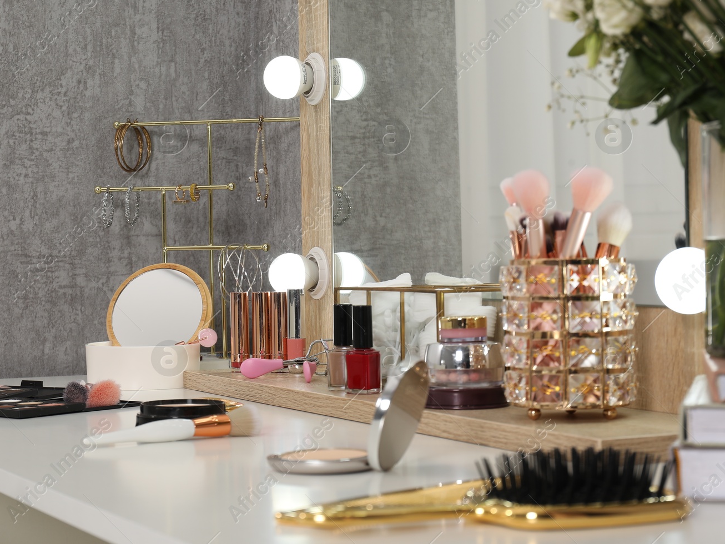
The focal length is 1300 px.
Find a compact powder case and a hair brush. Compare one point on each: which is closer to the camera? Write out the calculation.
Compact powder case: pixel (381, 434), depth ≈ 80.4 cm
Hair brush: pixel (524, 494), depth ≈ 71.8 cm
Comparison: 71.8 < 80.4
Closer to the camera: hair brush
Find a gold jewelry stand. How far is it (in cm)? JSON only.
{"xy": [209, 203], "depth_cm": 168.6}
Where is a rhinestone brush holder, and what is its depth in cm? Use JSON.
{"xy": [569, 335], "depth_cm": 90.3}
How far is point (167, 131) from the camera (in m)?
1.675
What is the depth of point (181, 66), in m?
1.696
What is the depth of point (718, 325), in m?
0.792
